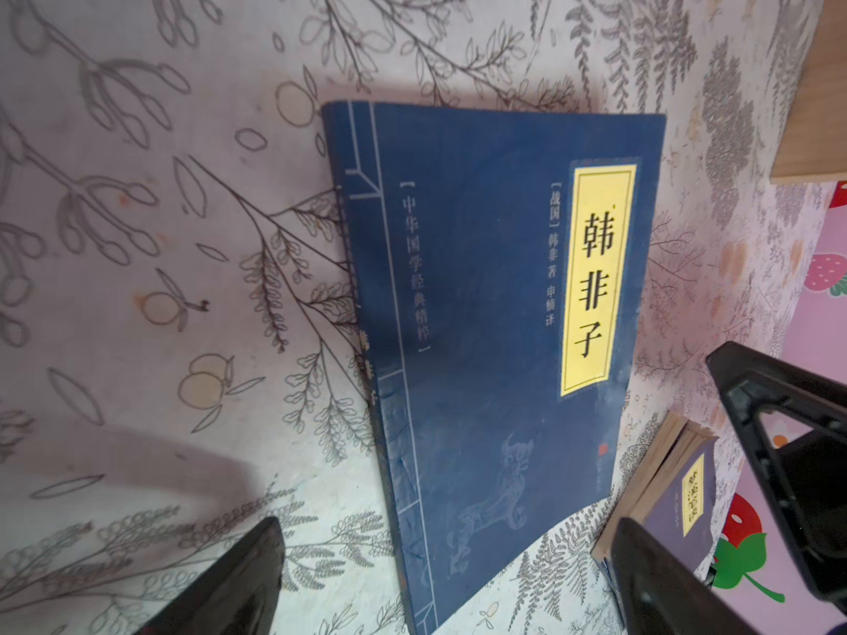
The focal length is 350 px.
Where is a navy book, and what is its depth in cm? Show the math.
Pixel: (501, 208)
Edge pixels: (472, 595), (493, 111)
Size in the image = √((493 - 472)² + (595 - 111)²) = 484 px
Physical size ≈ 18.3 cm
Distance = focal length × physical size / size in the image = 350 × 18.3 / 484 = 13.2 cm
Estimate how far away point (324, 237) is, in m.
0.098
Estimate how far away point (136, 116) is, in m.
0.071
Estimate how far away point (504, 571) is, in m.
0.193
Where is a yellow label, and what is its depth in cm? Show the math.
Pixel: (603, 183)
Edge pixels: (584, 386), (605, 166)
Size in the image = √((605 - 584)² + (386 - 166)²) = 221 px
Physical size ≈ 9.2 cm
Distance = focal length × physical size / size in the image = 350 × 9.2 / 221 = 14.6 cm
